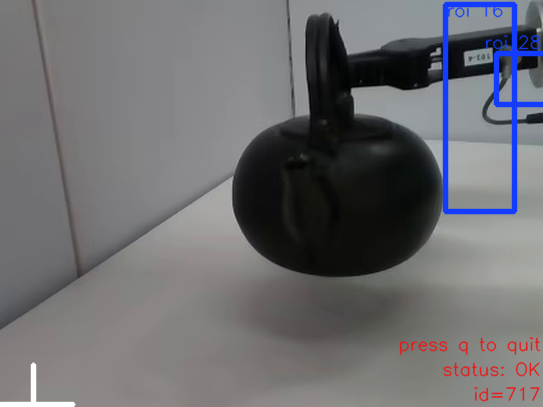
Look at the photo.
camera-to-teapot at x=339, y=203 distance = 17 inches
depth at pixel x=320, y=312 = 20 inches
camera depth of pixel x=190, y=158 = 29 inches
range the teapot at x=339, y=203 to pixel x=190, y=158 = 13 inches
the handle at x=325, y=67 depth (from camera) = 17 inches
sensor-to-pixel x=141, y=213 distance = 26 inches
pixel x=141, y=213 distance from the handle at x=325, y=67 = 11 inches
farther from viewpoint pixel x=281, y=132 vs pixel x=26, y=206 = Pixel x=26, y=206
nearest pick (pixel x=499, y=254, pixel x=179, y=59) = Pixel x=499, y=254
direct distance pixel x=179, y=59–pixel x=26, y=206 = 8 inches
